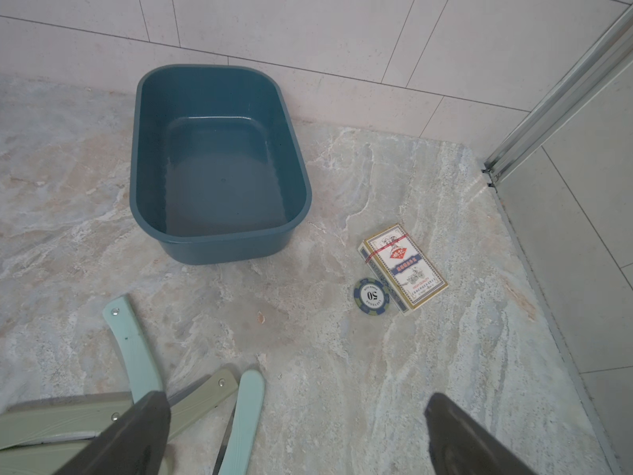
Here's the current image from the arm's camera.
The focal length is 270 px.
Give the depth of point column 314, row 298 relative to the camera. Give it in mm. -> 284
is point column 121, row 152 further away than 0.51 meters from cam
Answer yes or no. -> no
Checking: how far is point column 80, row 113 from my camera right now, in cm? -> 34.7
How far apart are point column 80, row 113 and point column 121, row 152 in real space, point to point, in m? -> 0.094
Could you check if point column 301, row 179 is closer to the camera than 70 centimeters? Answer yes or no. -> yes
